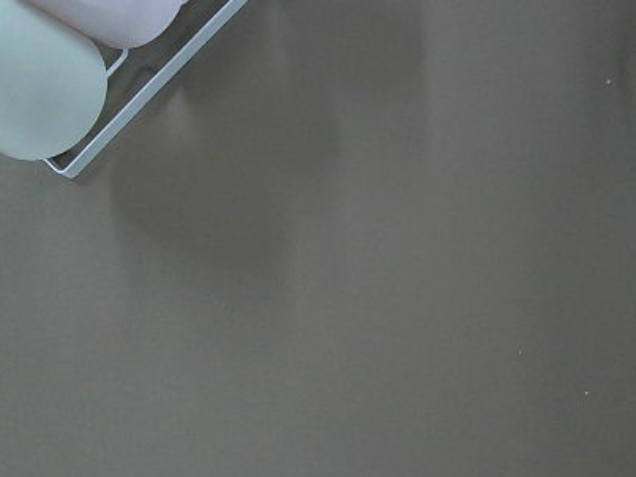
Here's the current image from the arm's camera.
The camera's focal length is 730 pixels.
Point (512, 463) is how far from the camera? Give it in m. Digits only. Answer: 0.41
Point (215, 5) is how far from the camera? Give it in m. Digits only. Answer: 0.47
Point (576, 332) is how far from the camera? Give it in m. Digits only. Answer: 0.41
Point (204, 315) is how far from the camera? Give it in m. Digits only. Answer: 0.44
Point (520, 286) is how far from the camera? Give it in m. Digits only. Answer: 0.42
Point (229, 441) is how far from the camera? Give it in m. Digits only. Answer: 0.43
